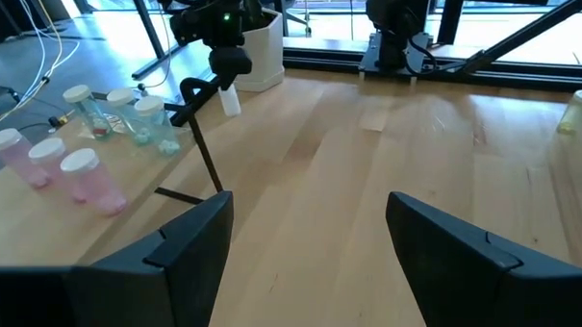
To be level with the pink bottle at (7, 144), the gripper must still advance 17.7 cm.
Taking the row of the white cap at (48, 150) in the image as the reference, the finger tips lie below it.
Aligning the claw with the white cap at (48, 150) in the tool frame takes 20.9 cm to the left and 2.9 cm down.
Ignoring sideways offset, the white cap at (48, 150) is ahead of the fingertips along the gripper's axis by 15.1 cm.
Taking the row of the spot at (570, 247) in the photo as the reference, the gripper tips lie above it.
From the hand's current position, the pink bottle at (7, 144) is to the left.
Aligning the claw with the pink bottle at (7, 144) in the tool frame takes 26.6 cm to the left and 3.2 cm down.
